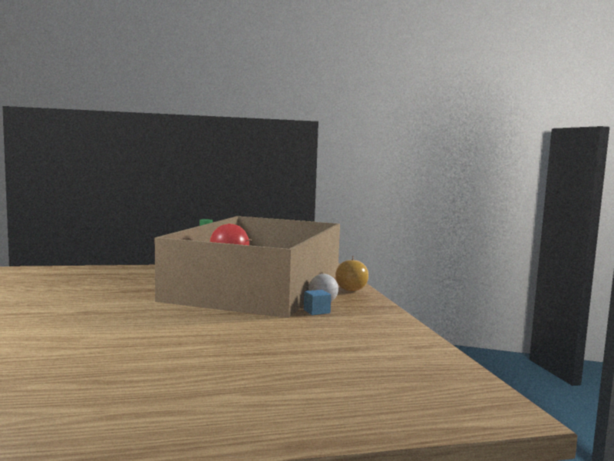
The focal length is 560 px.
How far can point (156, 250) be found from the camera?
1.019m

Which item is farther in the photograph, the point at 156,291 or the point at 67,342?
the point at 156,291

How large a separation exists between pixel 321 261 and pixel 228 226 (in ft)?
0.673

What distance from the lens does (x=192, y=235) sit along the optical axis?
3.761 feet

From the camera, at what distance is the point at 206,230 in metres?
1.206

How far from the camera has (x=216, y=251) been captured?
38.84 inches

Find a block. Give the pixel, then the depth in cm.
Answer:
[317, 302], 98.4 cm

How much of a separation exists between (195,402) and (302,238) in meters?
0.732

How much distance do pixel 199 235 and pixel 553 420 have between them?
77.4cm

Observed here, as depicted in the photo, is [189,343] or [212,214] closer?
[189,343]

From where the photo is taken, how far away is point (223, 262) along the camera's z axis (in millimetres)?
985

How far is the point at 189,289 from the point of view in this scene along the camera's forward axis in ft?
3.315

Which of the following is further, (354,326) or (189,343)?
(354,326)

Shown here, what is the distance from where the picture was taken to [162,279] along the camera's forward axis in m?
1.024

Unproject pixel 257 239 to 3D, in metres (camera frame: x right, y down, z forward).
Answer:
(-0.121, 0.022, 1.367)

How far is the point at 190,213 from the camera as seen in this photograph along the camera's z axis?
5.454ft

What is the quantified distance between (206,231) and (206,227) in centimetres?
1.1

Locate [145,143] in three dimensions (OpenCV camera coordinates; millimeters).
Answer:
(-464, -250, 1604)

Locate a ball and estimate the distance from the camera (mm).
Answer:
(325, 284), 1034 mm
